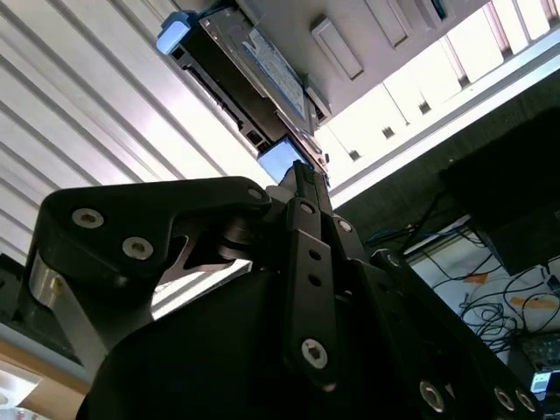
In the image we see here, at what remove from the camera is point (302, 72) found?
0.987ft

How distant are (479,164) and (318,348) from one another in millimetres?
1285

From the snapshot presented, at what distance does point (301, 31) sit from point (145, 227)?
255 millimetres

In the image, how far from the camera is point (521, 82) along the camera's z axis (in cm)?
31.1

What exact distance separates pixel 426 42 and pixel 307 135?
0.555ft

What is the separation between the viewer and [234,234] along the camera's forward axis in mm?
113

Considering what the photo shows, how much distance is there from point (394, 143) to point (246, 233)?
0.275 m

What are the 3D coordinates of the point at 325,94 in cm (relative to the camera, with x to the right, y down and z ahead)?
(4.1, -10.2, 31.2)

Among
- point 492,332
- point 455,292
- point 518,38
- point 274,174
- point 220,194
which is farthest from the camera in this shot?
point 492,332

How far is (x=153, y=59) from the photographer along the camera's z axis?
0.308m

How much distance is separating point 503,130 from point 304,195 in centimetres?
128.3

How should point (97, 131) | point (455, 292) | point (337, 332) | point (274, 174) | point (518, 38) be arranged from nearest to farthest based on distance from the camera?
point (337, 332), point (274, 174), point (518, 38), point (97, 131), point (455, 292)

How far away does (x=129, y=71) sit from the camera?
314 mm

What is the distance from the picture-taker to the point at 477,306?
143.9 cm

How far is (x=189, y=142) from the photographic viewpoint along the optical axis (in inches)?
13.79

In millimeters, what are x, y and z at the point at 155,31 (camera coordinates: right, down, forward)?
(-106, -151, 296)

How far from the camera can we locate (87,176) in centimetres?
37.2

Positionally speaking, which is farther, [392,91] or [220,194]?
[392,91]

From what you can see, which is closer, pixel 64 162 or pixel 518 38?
pixel 518 38

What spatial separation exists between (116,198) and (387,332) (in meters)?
0.073

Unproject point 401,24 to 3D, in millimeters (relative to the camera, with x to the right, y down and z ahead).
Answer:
(97, -146, 274)

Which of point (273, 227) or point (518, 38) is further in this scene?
point (518, 38)

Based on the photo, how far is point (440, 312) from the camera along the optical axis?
0.342 ft
